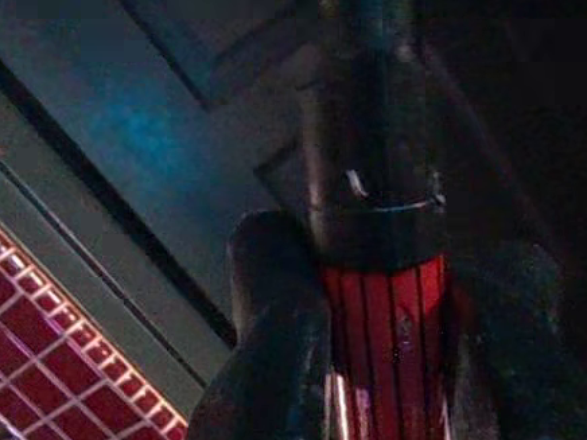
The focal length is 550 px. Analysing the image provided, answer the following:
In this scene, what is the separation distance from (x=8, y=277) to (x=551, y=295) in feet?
1.54

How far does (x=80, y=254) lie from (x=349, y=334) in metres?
0.44

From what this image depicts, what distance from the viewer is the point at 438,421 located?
86 mm

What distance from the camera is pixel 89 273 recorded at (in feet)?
1.56

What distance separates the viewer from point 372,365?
8.5cm

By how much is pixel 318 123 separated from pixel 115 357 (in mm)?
429

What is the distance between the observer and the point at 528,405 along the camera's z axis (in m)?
0.06

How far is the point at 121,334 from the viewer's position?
46.4cm

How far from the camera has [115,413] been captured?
1.524ft

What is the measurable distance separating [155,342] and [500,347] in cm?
44.4

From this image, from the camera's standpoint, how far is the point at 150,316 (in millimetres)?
494

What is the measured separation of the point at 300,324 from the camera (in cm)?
7.6

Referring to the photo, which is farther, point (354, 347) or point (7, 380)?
point (7, 380)

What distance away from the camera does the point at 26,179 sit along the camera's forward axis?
0.49 meters

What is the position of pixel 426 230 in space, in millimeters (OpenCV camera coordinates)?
(19, 2, 78)

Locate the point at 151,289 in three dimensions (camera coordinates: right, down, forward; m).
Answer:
(-0.125, 0.063, 0.499)

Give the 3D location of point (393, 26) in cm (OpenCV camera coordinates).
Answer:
(1.3, -2.4, 7.0)

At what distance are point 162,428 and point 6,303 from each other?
16.5cm

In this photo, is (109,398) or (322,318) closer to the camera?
(322,318)

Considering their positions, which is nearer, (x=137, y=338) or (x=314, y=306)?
(x=314, y=306)
